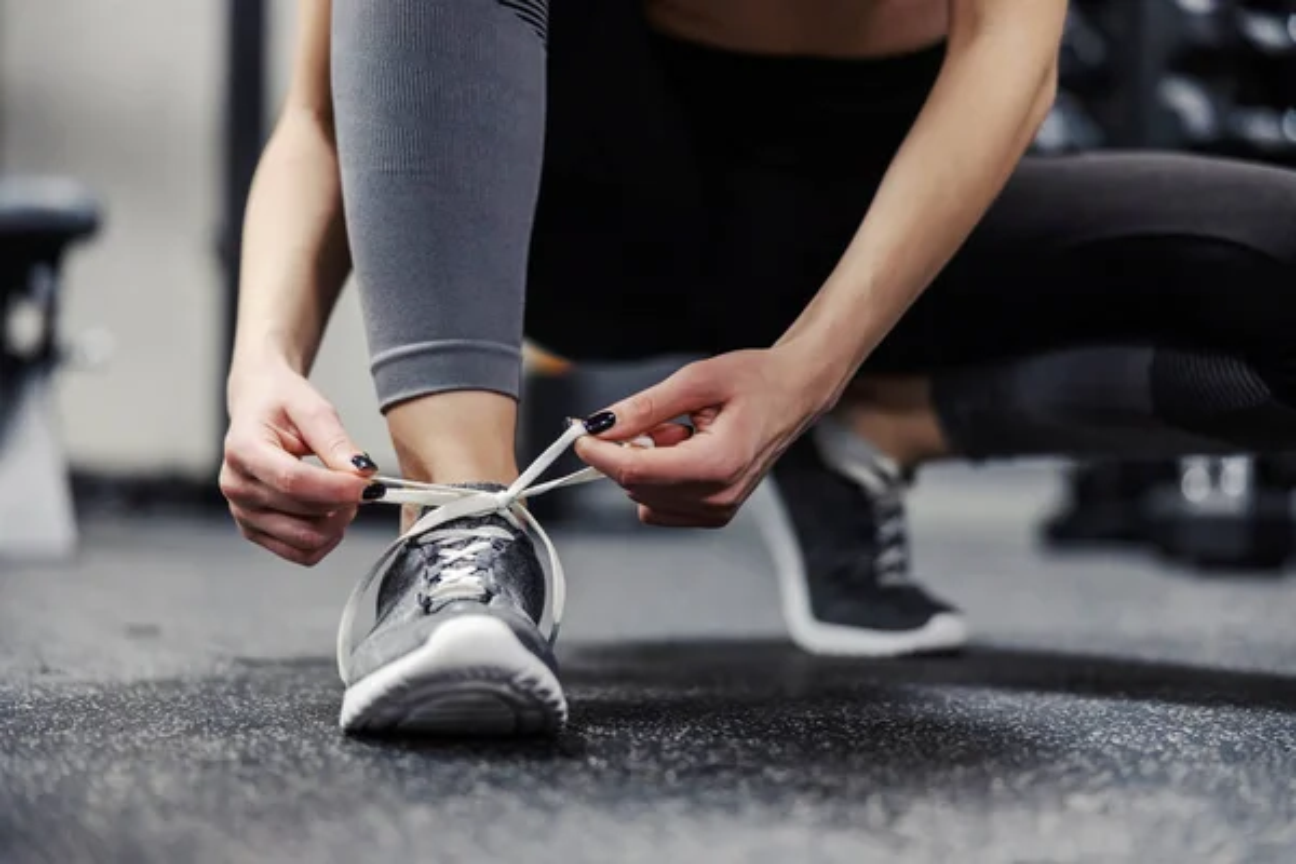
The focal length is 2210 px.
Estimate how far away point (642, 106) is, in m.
1.33
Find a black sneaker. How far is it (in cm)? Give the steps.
Location: (454, 636)
Edges: (405, 731), (515, 519)
Size in the image = √((515 - 405)² + (731 - 519)²) = 239 px
Actual size ≈ 10.8 cm
Distance from the camera = focal length × actual size / size in the image = 2210 × 10.8 / 239 = 99.9 cm
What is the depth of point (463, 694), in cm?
97.4
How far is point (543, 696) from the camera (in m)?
0.99
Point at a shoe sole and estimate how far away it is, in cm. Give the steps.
Location: (459, 687)
Edges: (342, 700), (556, 679)
Size in the image = √((556 - 342)² + (700 - 679)²) = 215 px
Actual size ≈ 9.5 cm
Distance from the camera = focal length × actual size / size in the image = 2210 × 9.5 / 215 = 97.7 cm
